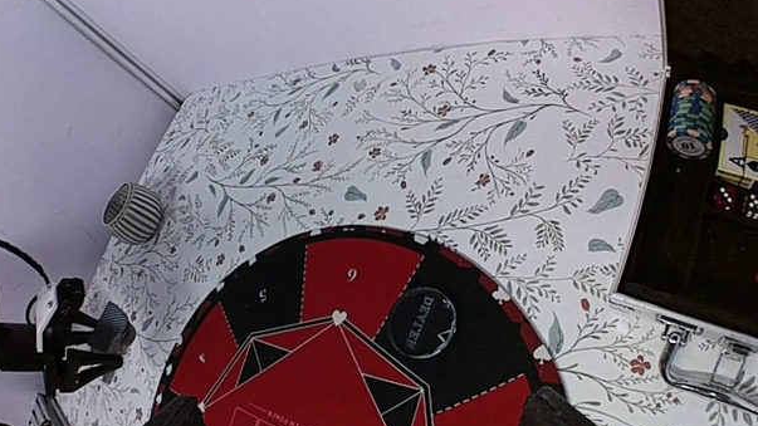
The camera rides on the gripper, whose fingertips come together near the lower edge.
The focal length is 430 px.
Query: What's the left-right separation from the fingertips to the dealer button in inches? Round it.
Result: right by 2
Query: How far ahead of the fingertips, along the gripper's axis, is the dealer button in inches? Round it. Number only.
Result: 8
